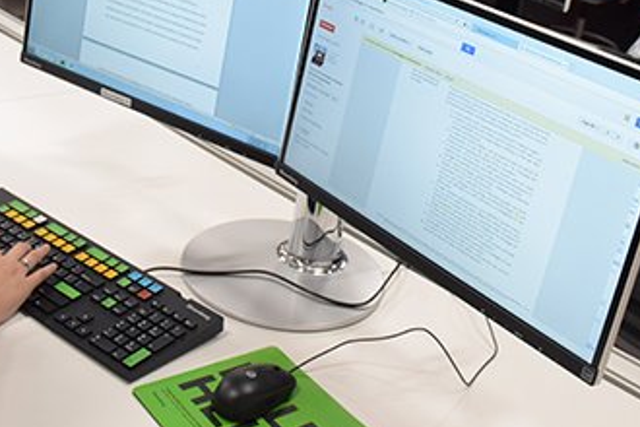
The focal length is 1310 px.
**Question:** Range to the bloomberg keyboard at (x=97, y=294), in m? Number only.
**Answer:** 1.76

**Question:** Which sits in front relative to the camera, the computer monitor at (x=483, y=152) or the monitor stand at (x=291, y=261)?
**Answer:** computer monitor

